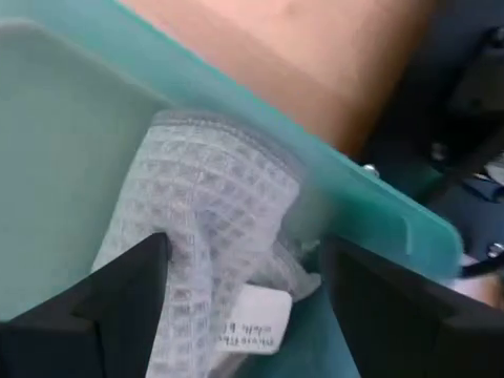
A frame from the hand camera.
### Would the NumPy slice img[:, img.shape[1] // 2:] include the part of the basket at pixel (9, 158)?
no

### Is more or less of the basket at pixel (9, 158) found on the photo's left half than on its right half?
more

